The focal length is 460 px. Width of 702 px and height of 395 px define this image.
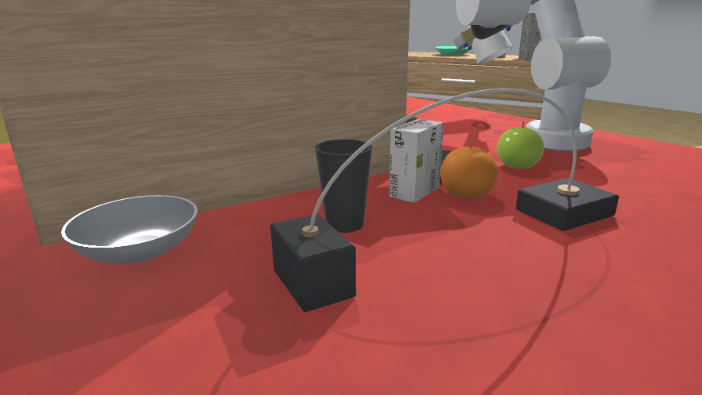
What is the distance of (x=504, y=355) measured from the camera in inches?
13.70

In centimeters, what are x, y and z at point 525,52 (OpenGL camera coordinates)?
(66.7, 55.3, -176.7)

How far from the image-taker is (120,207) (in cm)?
54.2

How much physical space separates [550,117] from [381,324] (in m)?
0.635

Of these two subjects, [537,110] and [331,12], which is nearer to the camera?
[331,12]

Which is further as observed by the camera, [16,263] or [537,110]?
[537,110]

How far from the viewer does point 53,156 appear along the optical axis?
0.497 m

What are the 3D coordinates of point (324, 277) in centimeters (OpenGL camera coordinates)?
(-2.2, -6.9, -39.5)

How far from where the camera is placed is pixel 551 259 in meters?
0.481

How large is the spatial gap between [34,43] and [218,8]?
0.190 meters

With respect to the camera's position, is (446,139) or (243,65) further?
(446,139)

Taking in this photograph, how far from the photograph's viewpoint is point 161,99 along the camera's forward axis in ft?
1.752

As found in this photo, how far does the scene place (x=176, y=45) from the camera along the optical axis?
0.524 metres

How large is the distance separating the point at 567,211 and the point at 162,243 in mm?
442

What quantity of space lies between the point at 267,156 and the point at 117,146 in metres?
0.183

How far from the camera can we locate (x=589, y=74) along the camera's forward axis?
2.650 ft

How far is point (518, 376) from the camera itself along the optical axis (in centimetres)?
32.8
